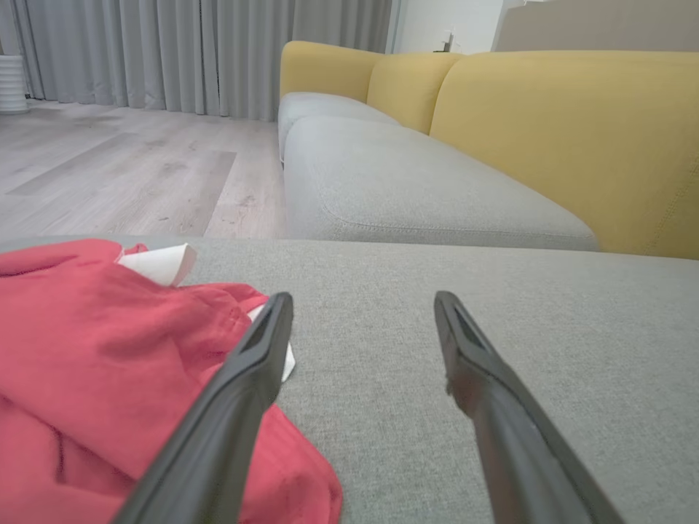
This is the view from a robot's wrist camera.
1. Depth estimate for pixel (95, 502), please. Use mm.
Roughly 100 mm from the viewpoint.
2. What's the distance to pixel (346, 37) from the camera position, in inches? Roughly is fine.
126 in, roughly.
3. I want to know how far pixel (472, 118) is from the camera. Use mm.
Roughly 1234 mm from the viewpoint.
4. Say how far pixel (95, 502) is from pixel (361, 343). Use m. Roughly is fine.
That's roughly 0.15 m.
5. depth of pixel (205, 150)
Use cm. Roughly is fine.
Around 213 cm.
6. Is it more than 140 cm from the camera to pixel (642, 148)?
no
